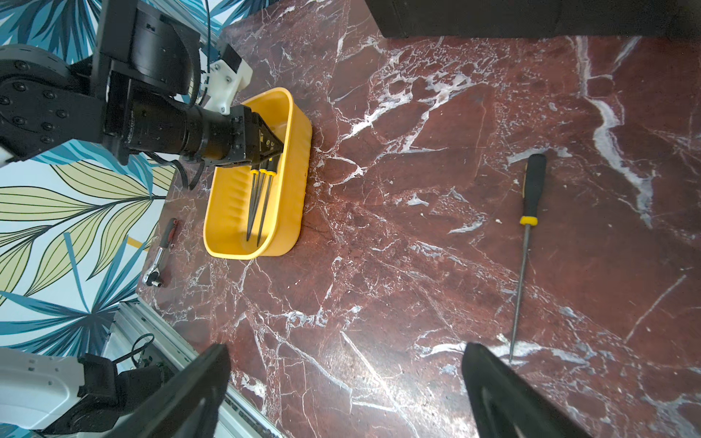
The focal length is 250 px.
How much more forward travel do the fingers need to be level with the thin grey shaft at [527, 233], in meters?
approx. 0.134 m
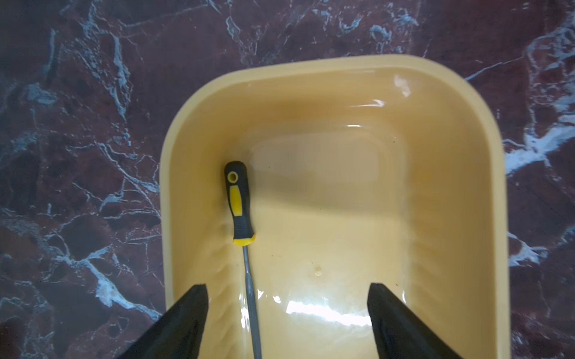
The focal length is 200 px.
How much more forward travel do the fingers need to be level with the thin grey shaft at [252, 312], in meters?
approx. 0.038 m
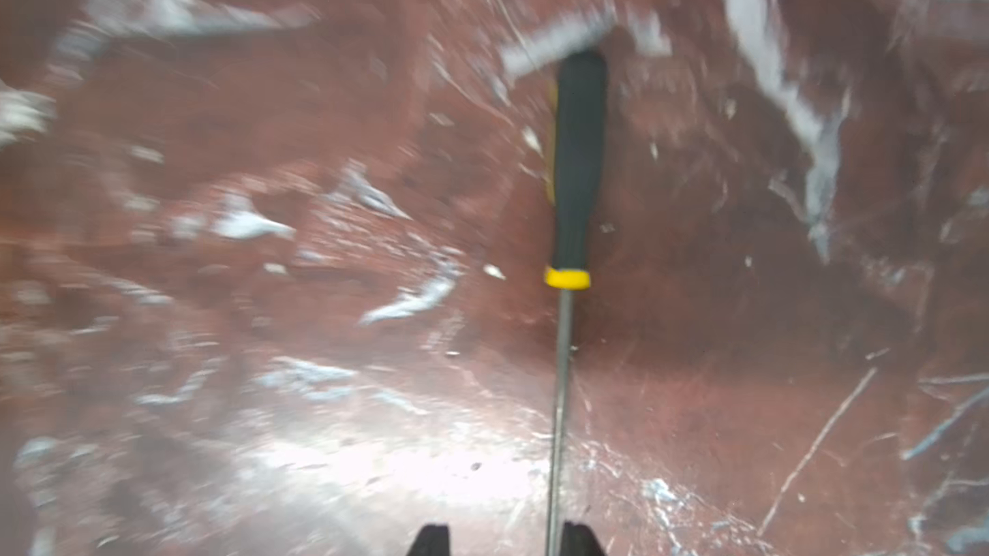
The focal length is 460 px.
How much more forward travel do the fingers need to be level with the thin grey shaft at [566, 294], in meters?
approx. 0.063 m
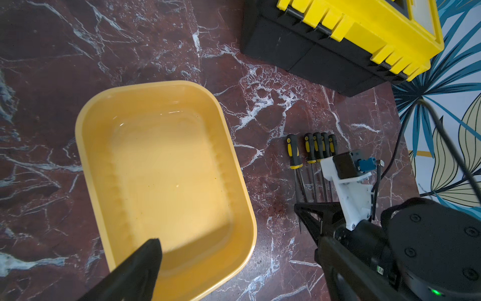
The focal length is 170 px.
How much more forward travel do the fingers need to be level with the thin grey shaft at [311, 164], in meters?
approx. 0.255 m
